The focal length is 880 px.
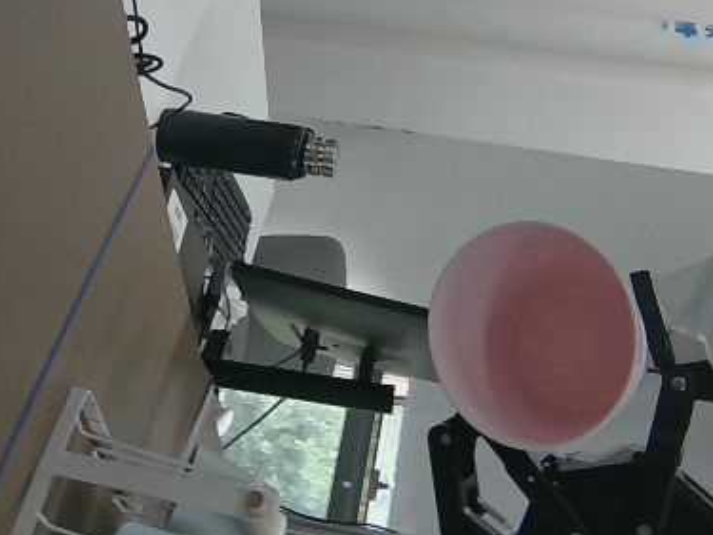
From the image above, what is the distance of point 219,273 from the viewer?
125.8 centimetres

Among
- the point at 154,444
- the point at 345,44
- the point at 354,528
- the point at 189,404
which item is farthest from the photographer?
the point at 345,44

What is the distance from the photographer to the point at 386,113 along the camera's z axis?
244.8cm

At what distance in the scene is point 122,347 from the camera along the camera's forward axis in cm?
79.1

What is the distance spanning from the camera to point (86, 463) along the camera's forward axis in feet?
2.154

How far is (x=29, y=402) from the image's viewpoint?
0.623 metres

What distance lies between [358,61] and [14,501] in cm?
210.0

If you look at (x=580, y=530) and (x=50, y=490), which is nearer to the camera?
(x=580, y=530)

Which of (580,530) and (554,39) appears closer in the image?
(580,530)

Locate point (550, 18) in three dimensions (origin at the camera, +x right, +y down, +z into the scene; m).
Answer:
(0.542, -0.699, 2.504)

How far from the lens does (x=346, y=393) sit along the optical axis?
4.063 feet

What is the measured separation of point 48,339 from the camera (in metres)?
0.636

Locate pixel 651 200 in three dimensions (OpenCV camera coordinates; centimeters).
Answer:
(79.5, -18.1, 245.0)

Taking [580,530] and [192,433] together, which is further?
[192,433]

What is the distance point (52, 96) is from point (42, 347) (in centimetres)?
18.2

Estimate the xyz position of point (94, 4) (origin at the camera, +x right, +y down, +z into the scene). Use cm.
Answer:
(-18.8, -18.9, 62.0)

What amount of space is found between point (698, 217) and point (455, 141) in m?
0.696

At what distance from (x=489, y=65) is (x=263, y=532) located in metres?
2.092

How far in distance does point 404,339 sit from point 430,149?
1384 mm

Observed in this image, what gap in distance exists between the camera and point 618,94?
2.492m

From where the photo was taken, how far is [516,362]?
35.8cm

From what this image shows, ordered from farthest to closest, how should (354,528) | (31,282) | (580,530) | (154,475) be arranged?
(354,528)
(154,475)
(31,282)
(580,530)

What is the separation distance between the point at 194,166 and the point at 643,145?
63.20 inches
